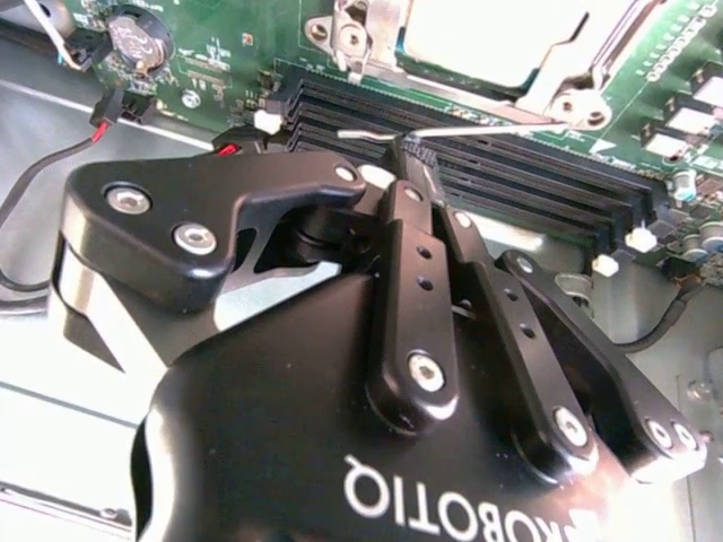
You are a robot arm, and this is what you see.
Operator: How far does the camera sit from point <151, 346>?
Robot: Around 2.8 inches
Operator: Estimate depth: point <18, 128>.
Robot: Around 7.1 inches
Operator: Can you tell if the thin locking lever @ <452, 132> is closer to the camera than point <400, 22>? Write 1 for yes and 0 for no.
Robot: 0
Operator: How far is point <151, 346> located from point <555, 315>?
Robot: Around 3.7 inches
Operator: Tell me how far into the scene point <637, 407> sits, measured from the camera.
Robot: Around 3.8 inches
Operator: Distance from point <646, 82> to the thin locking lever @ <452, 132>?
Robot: Around 2.3 inches
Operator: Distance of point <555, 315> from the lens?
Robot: Around 4.5 inches
